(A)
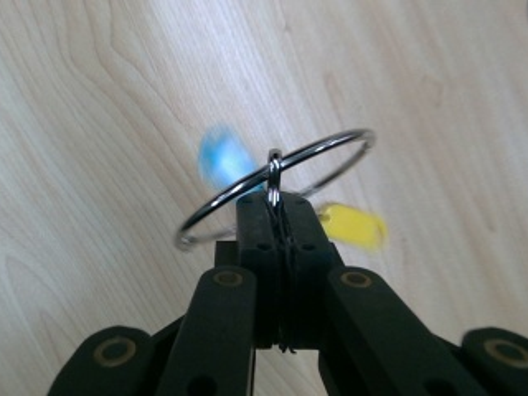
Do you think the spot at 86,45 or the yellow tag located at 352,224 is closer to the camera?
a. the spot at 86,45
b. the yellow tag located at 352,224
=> a.
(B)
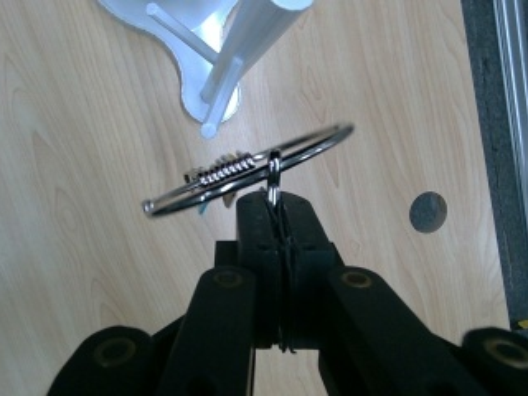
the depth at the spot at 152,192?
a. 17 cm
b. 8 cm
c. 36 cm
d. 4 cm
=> c.
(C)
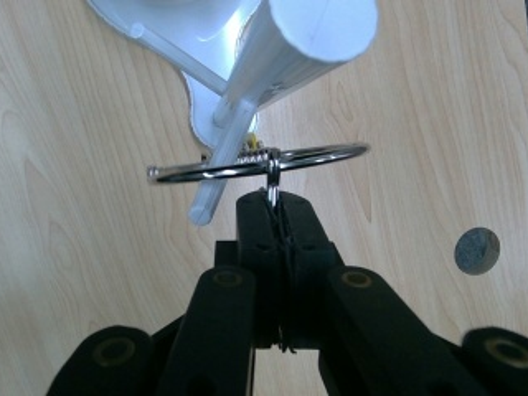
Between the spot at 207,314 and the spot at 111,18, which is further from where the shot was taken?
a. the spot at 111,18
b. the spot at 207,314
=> a.
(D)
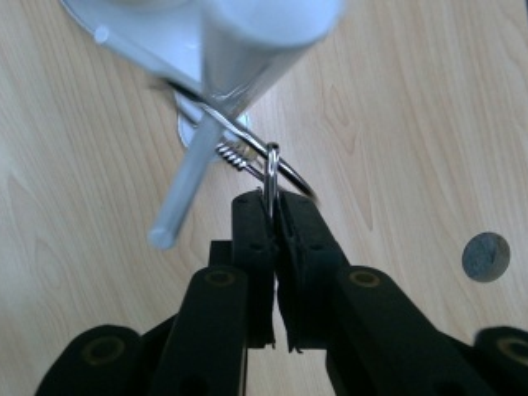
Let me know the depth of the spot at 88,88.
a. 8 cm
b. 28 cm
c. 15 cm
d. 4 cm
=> b.
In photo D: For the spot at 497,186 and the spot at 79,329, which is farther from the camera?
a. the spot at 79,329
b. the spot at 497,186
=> b.
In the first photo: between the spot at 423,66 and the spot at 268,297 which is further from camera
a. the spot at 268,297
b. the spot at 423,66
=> b.
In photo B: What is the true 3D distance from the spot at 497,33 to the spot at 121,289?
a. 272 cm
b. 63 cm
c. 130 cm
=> c.
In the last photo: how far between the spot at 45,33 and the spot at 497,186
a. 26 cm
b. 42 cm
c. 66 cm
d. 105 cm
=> b.
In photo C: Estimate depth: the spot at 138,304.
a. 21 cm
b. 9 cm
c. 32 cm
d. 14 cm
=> c.
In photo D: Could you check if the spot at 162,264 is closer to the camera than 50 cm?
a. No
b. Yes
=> b.
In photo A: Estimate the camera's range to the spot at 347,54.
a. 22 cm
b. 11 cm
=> a.
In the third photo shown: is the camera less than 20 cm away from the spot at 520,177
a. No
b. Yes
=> a.
